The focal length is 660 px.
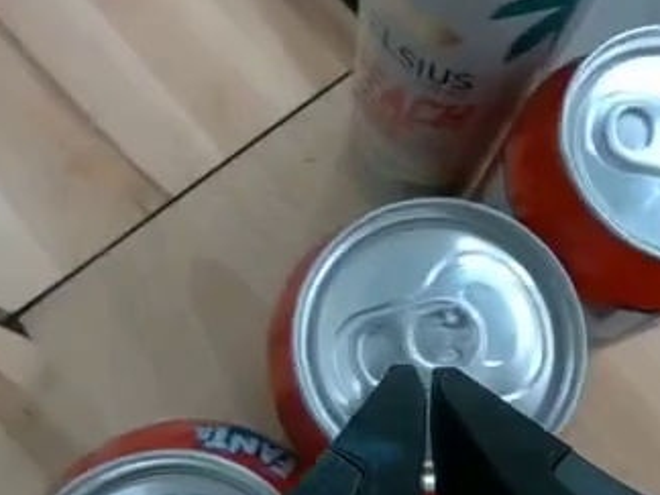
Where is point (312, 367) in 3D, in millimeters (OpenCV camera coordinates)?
(-3, 21, 114)

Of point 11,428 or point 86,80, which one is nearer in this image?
point 11,428

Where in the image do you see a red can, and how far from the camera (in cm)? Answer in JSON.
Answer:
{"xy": [436, 331], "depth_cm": 11.8}

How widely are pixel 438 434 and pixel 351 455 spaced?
0.077ft

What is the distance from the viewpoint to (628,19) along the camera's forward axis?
130.5 centimetres

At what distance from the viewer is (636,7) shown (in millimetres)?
1312

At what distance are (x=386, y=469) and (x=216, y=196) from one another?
200 millimetres

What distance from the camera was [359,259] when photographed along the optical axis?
0.401 feet

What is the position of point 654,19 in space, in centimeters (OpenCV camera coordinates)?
(65.4, -45.9, 131.1)

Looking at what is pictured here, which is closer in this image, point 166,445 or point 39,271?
point 166,445

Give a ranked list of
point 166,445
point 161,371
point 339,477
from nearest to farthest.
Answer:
point 339,477
point 166,445
point 161,371

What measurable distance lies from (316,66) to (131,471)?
24.9 cm

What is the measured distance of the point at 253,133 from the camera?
31.4 cm

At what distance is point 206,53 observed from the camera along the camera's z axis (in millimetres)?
327

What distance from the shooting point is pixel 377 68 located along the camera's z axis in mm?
179

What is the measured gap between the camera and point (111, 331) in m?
0.241

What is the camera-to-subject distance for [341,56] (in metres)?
0.327

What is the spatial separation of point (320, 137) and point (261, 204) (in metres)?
0.036
